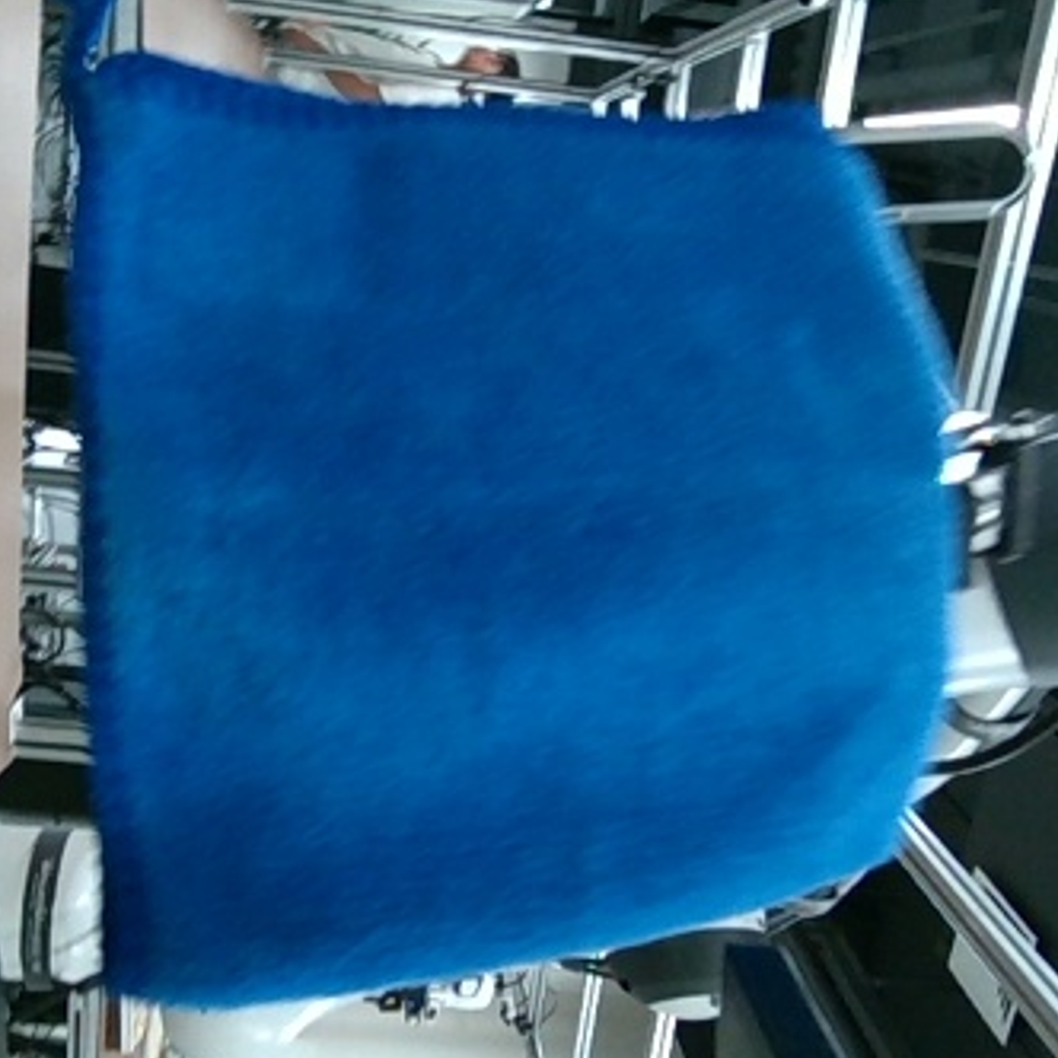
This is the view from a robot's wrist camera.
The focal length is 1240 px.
[request] Quick one: is the towel under 30 centimeters wide?
[reply] yes
